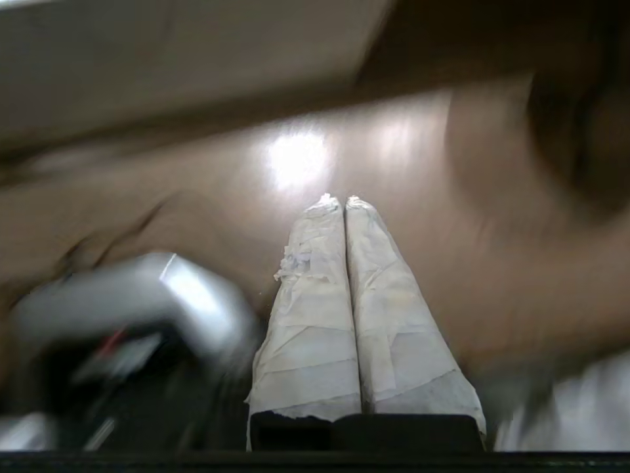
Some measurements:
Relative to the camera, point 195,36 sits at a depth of 18.4 inches.
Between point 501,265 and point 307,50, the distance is 25.8 inches.
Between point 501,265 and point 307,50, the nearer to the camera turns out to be point 307,50.
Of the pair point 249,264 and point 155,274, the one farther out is point 249,264.
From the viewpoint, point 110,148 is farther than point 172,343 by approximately 8.7 inches.
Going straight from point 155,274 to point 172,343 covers 4.8 inches.
